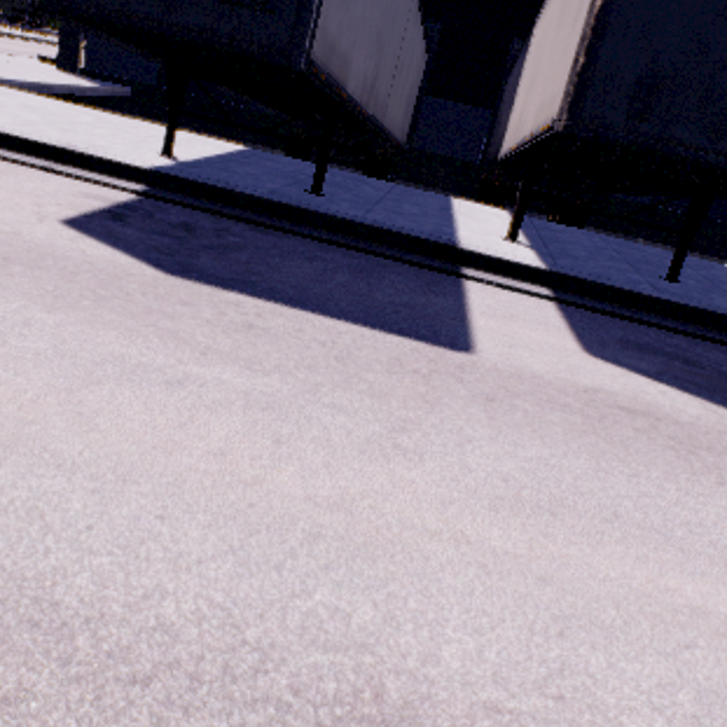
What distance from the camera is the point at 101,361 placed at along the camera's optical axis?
13.9 ft

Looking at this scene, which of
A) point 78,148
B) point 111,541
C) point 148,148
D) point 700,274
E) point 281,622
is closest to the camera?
point 281,622

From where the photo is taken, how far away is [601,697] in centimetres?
266

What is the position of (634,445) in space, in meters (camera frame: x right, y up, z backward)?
(1.75, -0.53, -4.99)

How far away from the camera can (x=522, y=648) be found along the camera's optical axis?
2794mm

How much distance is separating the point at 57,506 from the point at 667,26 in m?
6.25

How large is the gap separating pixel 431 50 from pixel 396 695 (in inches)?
843

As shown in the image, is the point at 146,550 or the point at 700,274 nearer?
the point at 146,550

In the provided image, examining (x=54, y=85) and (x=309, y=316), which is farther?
(x=54, y=85)

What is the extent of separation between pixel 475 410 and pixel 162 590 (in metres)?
2.74

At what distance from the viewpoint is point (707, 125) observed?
661 cm

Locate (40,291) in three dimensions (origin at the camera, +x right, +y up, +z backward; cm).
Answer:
(-223, 50, -504)

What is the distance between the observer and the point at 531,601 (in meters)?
3.08

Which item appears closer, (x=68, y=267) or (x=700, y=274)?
(x=68, y=267)

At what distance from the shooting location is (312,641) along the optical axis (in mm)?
2552

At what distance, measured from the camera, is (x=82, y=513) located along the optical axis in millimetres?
2886

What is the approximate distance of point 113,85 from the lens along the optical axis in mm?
21721

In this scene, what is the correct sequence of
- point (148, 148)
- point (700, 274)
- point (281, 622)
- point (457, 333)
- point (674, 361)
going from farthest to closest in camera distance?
point (700, 274), point (148, 148), point (674, 361), point (457, 333), point (281, 622)

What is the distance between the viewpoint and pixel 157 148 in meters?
11.1

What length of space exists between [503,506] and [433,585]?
0.88m

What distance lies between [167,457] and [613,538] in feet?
7.18

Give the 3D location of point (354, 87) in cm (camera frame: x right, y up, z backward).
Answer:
(-15, 362, -970)

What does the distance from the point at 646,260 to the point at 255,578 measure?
34.2ft
